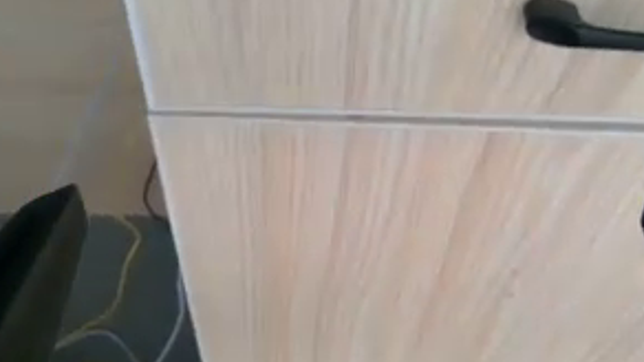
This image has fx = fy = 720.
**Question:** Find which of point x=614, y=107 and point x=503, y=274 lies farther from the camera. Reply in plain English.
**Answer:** Point x=503, y=274, by depth.

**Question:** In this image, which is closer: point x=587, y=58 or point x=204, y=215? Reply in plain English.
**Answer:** point x=587, y=58

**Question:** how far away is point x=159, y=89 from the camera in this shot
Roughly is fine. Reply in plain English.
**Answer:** 13 inches or so.

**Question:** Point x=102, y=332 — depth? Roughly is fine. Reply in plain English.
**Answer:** About 44 inches.

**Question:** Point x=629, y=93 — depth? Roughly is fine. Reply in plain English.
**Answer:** I'd estimate 14 inches.

